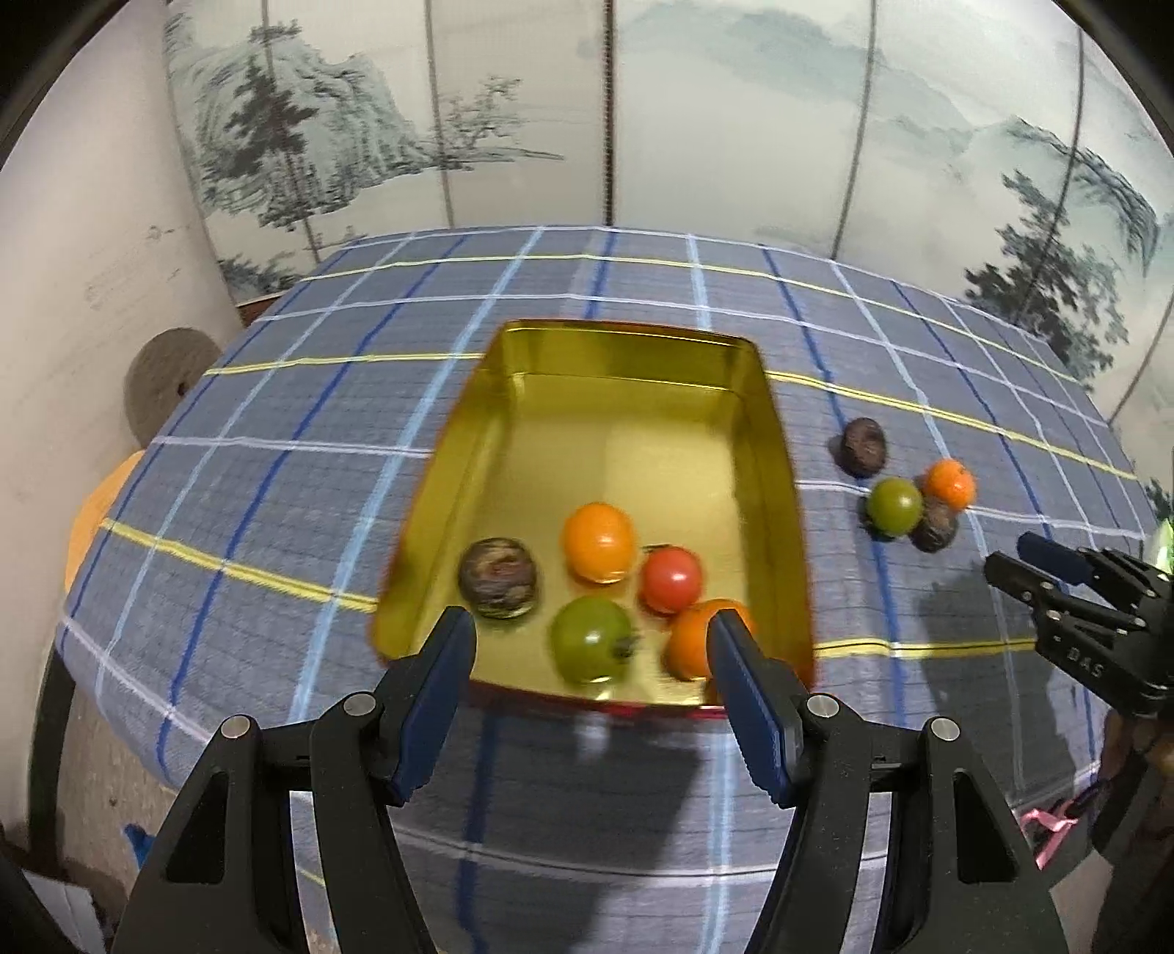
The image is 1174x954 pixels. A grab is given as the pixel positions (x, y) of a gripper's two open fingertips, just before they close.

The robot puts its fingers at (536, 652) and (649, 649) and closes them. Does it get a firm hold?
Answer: Yes

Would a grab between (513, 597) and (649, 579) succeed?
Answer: No

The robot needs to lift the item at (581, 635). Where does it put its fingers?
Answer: [[529, 648], [655, 647]]

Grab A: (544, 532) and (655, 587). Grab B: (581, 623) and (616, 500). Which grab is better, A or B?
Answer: A

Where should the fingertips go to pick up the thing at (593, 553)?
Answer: [[553, 513], [657, 597]]

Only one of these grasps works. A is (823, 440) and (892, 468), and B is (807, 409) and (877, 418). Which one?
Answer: A

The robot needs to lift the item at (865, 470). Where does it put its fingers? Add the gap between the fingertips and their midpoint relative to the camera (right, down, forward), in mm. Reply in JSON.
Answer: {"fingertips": [[825, 434], [892, 481]], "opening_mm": 58, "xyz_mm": [186, -27, 268]}

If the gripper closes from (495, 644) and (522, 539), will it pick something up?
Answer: Yes

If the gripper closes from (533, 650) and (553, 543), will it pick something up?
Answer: No

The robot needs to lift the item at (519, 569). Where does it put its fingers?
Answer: [[506, 663], [507, 522]]

